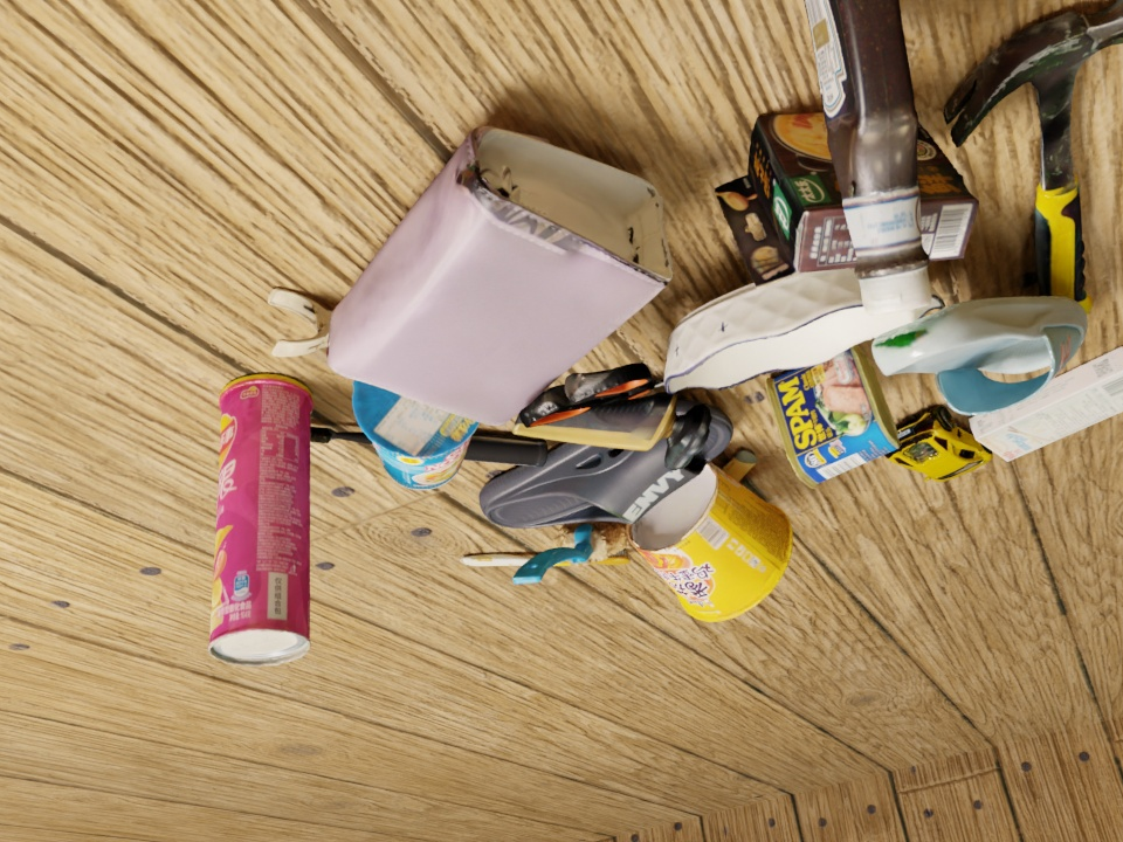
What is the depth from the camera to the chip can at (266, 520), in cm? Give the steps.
Edges: (260, 374), (258, 664)
Real size parallel to the image plane ≈ 21.6 cm
Apparent size = √((260 - 258)² + (664 - 374)²) = 290 px
Focal length ≈ 1070 px
Distance = focal length × real size / apparent size = 1070 × 21.6 / 290 = 79.7 cm
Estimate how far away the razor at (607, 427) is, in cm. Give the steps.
Edges: (519, 423), (694, 460)
Real size parallel to the image plane ≈ 15.0 cm
Apparent size = √((694 - 519)² + (460 - 423)²) = 179 px
Distance = focal length × real size / apparent size = 1070 × 15.0 / 179 = 89.7 cm
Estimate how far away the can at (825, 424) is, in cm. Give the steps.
Edges: (813, 366), (853, 469)
Real size parallel to the image plane ≈ 9.3 cm
Apparent size = √((853 - 813)² + (469 - 366)²) = 110 px
Distance = focal length × real size / apparent size = 1070 × 9.3 / 110 = 90.5 cm
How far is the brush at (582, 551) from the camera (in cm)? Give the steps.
Edges: (515, 571), (629, 544)
Real size parallel to the image plane ≈ 11.0 cm
Apparent size = √((629 - 515)² + (571 - 544)²) = 117 px
Distance = focal length × real size / apparent size = 1070 × 11.0 / 117 = 100.6 cm
